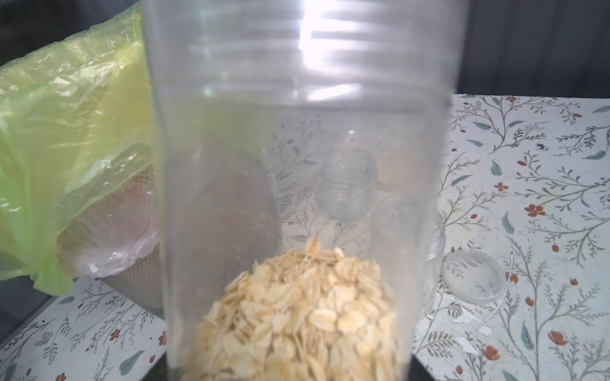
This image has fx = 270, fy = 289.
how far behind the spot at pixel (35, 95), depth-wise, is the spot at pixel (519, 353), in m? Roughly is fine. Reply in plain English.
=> The spot at pixel (519, 353) is more remote from the camera than the spot at pixel (35, 95) by 0.13 m.
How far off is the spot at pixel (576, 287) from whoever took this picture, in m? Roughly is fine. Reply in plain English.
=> In this image, the depth of the spot at pixel (576, 287) is roughly 0.28 m.
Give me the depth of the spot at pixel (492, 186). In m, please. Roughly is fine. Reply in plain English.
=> The distance from the camera to the spot at pixel (492, 186) comes out to 0.39 m.
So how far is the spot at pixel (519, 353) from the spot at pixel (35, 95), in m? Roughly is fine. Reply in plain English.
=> distance from the spot at pixel (519, 353) to the spot at pixel (35, 95) is roughly 0.39 m
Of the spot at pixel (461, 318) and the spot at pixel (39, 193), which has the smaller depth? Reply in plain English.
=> Of the spot at pixel (461, 318) and the spot at pixel (39, 193), the lower depth value goes to the spot at pixel (39, 193).
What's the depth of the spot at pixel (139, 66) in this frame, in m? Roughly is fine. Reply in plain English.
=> In this image, the depth of the spot at pixel (139, 66) is roughly 0.15 m.
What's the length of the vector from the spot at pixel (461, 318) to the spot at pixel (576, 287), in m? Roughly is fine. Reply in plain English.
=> From the spot at pixel (461, 318) to the spot at pixel (576, 287) it is 0.11 m.
